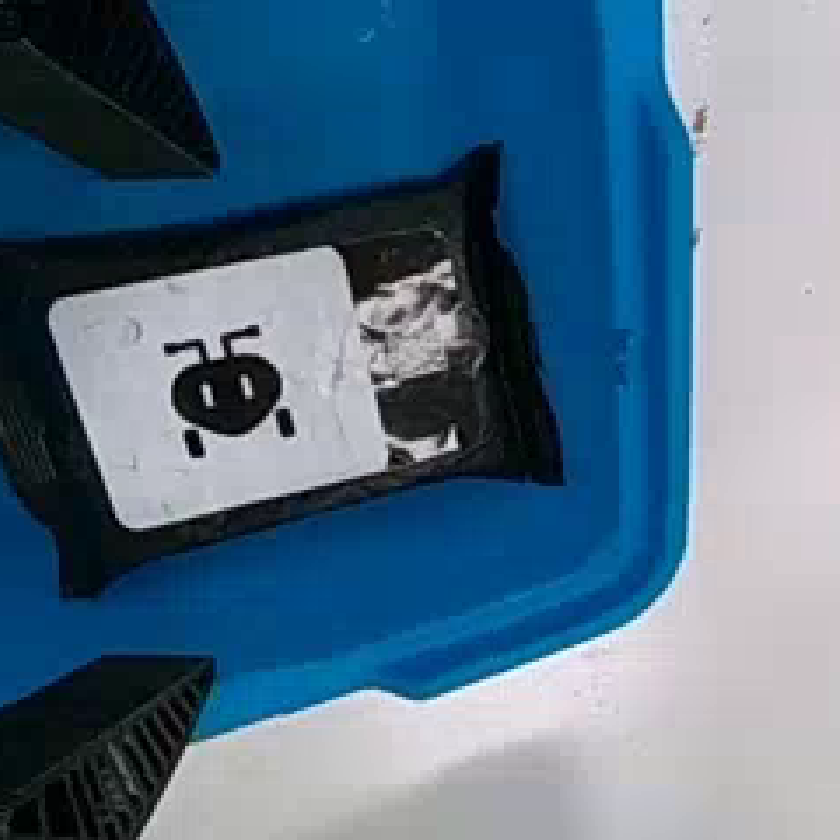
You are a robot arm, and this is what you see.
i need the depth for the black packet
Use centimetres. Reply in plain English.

18.8 cm.

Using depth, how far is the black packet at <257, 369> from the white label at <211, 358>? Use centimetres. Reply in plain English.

Straight line: 1.1 cm.

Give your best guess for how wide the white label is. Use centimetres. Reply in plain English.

Around 6.9 cm, I'd say.

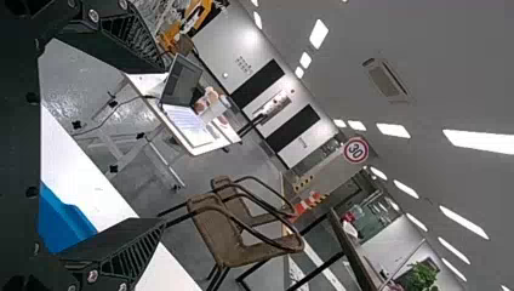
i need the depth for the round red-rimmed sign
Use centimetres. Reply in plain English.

479.0 cm.

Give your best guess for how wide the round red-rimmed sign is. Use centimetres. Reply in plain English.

Around 43.9 cm, I'd say.

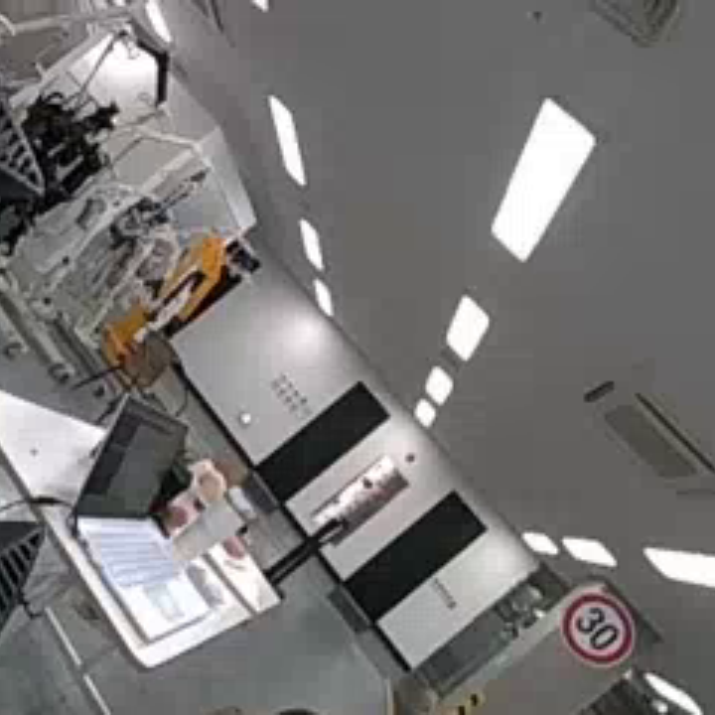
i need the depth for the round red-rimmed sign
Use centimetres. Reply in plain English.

419.7 cm.

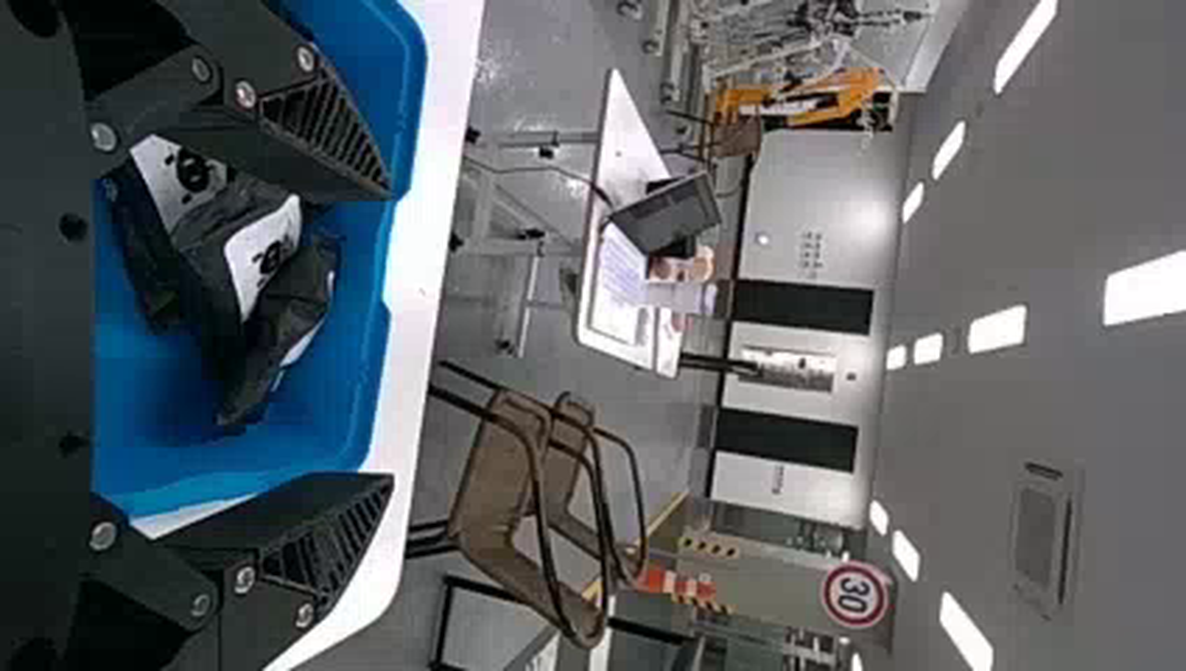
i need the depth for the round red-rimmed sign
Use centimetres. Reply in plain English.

444.0 cm.

